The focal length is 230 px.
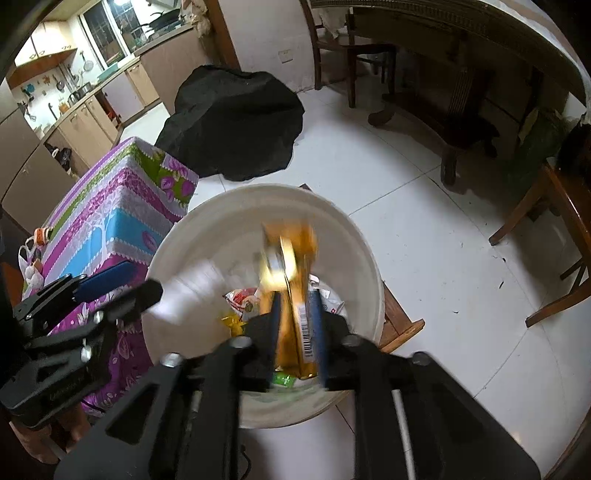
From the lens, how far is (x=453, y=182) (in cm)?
75.0

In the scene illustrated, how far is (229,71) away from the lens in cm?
102.6

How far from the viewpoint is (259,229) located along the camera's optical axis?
0.307 m

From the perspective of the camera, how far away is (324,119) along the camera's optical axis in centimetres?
113.0

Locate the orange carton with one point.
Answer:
[292, 259]

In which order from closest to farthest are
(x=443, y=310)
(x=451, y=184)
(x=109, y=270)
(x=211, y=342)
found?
(x=109, y=270) → (x=211, y=342) → (x=443, y=310) → (x=451, y=184)

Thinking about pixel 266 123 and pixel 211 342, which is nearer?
pixel 211 342

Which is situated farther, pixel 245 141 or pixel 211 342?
pixel 245 141

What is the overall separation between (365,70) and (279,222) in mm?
1909

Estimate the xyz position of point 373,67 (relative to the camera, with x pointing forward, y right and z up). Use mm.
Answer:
(1400, 648, 1496)

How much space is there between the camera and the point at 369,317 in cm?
17.6

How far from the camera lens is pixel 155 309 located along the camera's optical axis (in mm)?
205

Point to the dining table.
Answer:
[479, 59]

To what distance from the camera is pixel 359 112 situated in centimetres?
111.3

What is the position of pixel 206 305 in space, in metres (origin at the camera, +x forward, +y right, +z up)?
(0.308, -0.135, -0.090)

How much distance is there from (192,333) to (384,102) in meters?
1.137

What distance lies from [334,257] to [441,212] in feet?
2.277

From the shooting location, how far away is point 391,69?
1030 millimetres

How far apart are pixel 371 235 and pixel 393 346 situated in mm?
444
